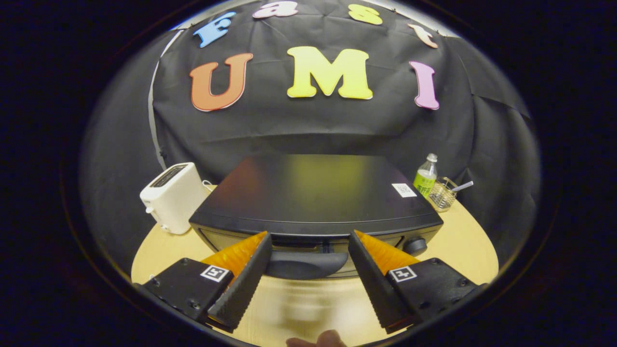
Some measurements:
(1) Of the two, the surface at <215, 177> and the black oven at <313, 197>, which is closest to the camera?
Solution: black oven at <313, 197>
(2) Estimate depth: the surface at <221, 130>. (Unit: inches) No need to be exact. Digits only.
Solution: 22
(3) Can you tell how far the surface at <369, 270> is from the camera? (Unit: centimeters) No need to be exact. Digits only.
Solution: 8
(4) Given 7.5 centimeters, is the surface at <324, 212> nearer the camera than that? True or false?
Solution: false
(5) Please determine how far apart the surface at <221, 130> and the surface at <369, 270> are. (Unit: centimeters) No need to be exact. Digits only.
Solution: 70
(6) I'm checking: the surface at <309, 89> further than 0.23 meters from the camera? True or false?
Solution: true
